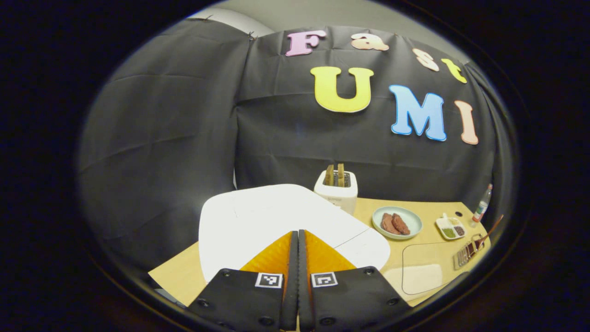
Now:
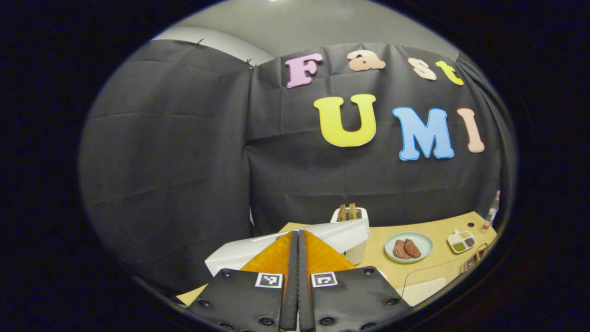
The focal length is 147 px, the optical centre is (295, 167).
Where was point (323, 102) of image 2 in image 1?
[320, 70]
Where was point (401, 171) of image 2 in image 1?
[392, 144]
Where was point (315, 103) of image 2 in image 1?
[312, 70]
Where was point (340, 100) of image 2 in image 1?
[337, 70]
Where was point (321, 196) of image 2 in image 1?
[309, 159]
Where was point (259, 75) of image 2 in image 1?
[259, 45]
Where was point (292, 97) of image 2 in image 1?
[289, 64]
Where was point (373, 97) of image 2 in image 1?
[371, 72]
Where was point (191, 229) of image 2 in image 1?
[173, 190]
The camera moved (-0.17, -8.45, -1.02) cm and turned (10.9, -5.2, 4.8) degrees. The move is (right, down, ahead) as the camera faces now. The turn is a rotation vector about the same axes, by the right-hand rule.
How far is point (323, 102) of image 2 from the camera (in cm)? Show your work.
In image 1: (320, 70)
Lens distortion: too large to triangulate
Depth ≈ 75.1 cm
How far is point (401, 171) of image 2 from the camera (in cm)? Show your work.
In image 1: (392, 144)
Lens distortion: too large to triangulate
Depth ≈ 59.0 cm
